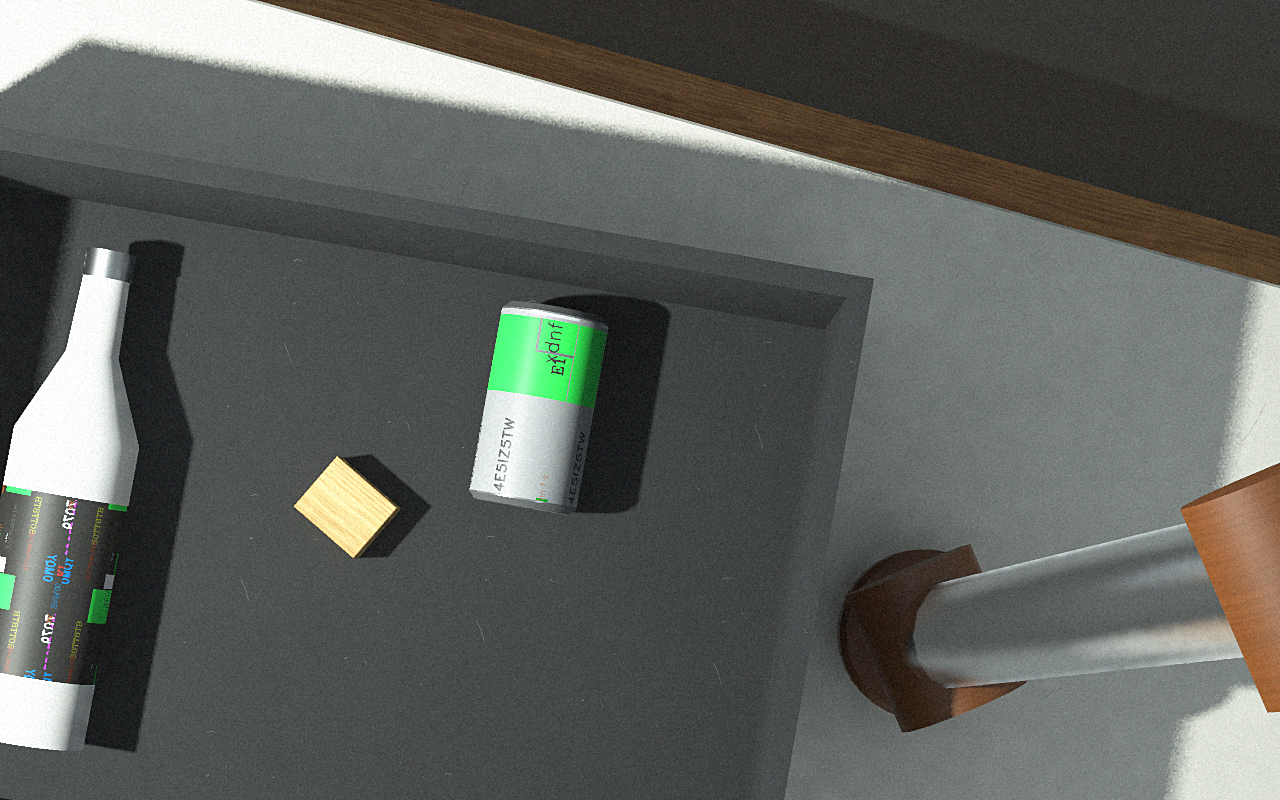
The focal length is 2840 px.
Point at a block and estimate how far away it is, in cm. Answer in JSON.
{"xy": [347, 507], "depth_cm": 173.9}
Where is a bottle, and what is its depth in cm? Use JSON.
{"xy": [66, 520], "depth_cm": 169.3}
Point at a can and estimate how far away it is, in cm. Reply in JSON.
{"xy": [539, 407], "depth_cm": 170.2}
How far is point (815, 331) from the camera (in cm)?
177.0
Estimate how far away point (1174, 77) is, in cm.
202.9
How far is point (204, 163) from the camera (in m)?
1.561
